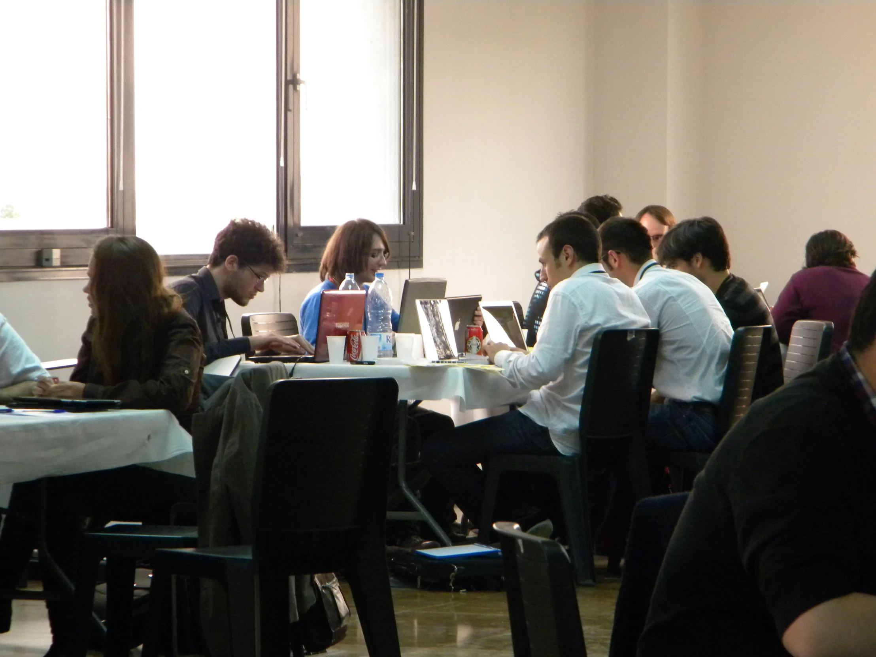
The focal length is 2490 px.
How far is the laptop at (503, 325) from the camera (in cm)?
931.2
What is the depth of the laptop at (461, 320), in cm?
893.7
